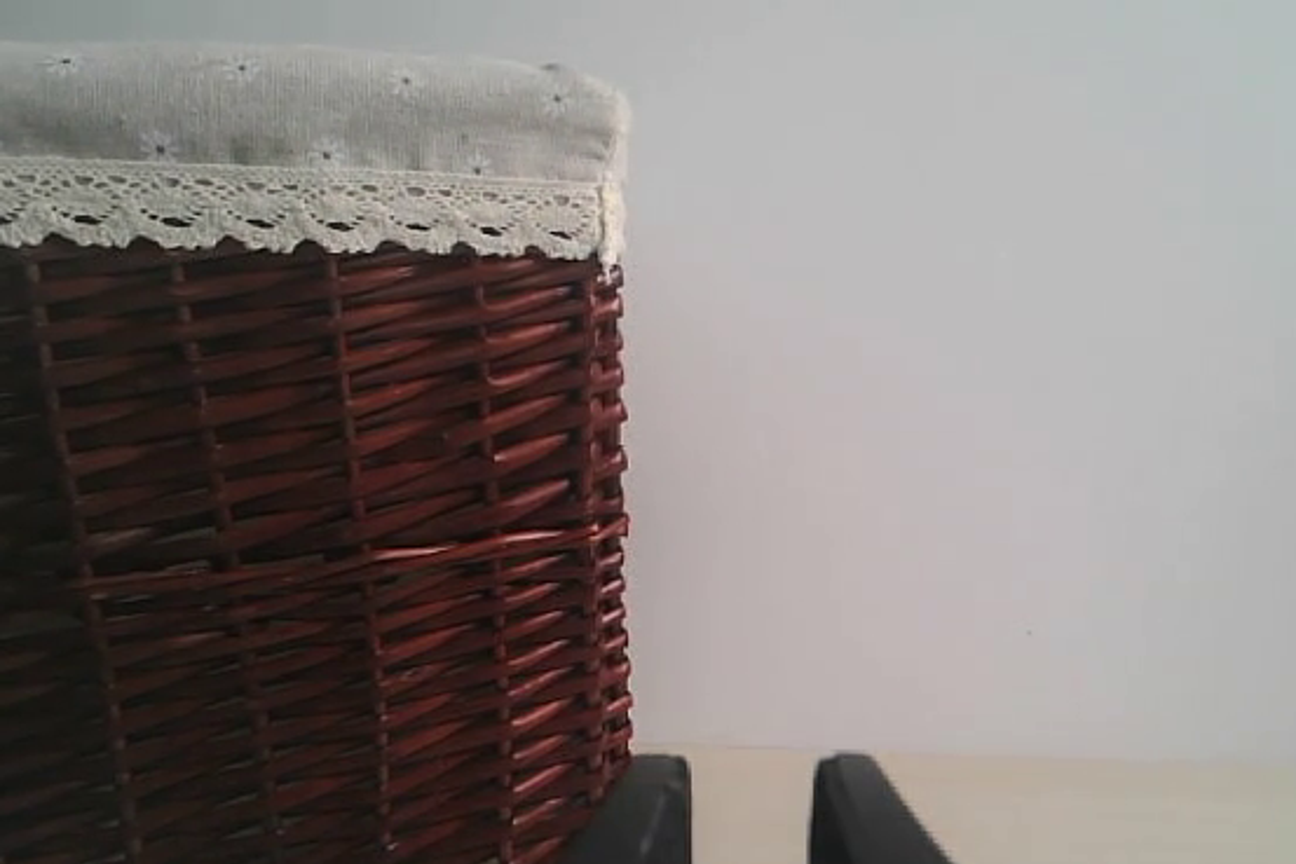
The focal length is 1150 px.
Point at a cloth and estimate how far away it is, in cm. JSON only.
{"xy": [179, 146], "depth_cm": 30.1}
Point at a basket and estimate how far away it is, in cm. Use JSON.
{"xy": [315, 701], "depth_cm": 35.3}
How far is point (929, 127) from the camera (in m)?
0.542
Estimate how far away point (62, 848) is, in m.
0.343
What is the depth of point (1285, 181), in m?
0.541
